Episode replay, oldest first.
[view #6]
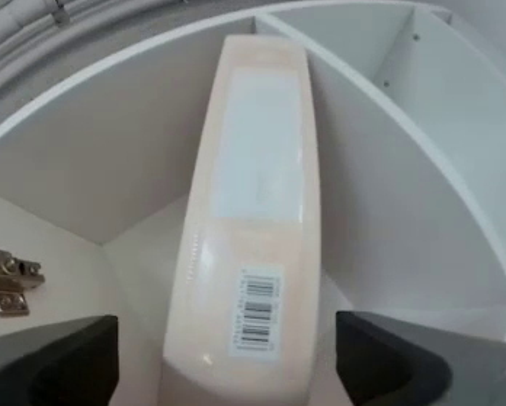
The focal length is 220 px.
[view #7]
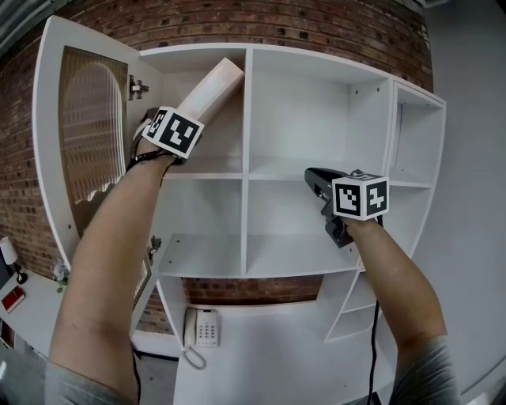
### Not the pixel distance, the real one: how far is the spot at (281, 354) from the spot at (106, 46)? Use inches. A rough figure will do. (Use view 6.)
35

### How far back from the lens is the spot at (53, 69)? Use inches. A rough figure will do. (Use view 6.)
18

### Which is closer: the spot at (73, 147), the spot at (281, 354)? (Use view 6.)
spot at (281, 354)

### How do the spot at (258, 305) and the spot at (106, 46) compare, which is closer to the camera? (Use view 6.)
spot at (258, 305)

